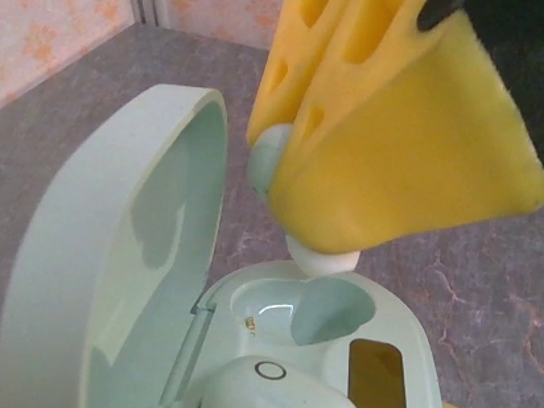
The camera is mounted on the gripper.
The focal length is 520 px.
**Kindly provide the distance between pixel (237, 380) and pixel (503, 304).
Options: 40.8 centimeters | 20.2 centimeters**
40.8 centimeters

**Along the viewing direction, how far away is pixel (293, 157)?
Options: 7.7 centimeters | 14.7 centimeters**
7.7 centimeters

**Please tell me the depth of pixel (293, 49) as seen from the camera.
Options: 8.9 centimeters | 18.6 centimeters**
8.9 centimeters

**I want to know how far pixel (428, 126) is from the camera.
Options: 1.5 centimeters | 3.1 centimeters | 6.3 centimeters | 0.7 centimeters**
6.3 centimeters

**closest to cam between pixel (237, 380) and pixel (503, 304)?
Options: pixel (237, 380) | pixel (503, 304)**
pixel (237, 380)

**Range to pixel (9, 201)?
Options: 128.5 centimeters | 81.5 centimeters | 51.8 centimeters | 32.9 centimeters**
51.8 centimeters

